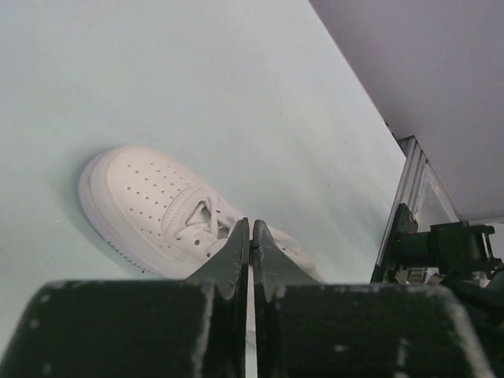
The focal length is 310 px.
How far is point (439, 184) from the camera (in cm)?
78.5
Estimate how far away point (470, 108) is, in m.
0.64
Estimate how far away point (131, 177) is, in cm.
23.5
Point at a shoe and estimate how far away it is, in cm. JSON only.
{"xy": [156, 213], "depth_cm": 23.5}
